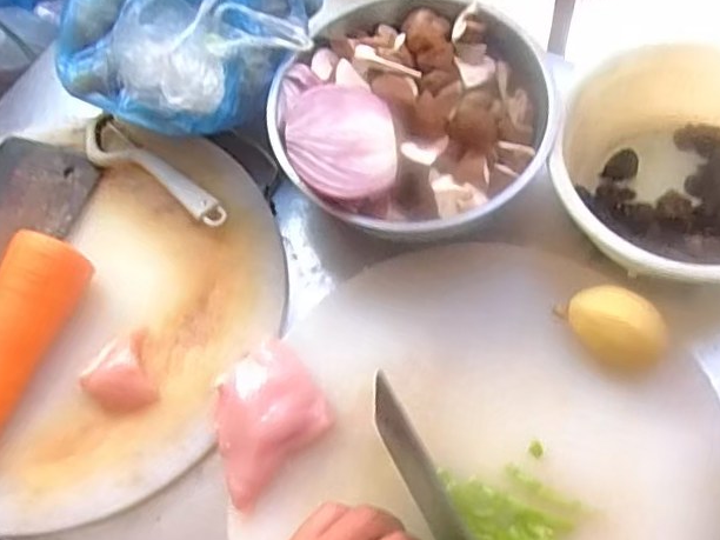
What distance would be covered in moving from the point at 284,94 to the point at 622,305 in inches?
12.46

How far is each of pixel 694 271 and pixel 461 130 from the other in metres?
0.228

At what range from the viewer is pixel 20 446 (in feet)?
1.753

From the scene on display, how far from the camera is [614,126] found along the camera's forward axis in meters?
0.592

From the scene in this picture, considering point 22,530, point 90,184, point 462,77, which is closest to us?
point 22,530

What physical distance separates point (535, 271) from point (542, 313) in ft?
0.128

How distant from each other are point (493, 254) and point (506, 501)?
20.2 centimetres

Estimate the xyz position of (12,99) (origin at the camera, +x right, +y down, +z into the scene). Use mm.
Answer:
(-355, -176, 733)

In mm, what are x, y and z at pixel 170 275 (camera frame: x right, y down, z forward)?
(-156, 5, 578)

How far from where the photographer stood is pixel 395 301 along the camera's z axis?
559mm

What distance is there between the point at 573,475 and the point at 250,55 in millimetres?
415

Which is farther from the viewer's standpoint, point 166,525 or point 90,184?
point 90,184

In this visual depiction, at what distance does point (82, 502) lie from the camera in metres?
0.528

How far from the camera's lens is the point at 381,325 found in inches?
21.53

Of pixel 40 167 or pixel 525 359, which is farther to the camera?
pixel 40 167

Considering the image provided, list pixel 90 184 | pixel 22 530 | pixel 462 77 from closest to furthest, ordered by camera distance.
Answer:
pixel 22 530
pixel 462 77
pixel 90 184

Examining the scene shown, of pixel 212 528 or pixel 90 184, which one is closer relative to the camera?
pixel 212 528

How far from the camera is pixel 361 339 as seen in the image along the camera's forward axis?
0.539 m

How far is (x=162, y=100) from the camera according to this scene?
0.559 metres

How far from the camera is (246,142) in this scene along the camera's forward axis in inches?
24.86

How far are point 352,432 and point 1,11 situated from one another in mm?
763

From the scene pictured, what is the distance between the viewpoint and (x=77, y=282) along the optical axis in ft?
1.877

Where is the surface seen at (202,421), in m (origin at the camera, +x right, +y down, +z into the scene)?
(-0.121, 0.119, 0.544)
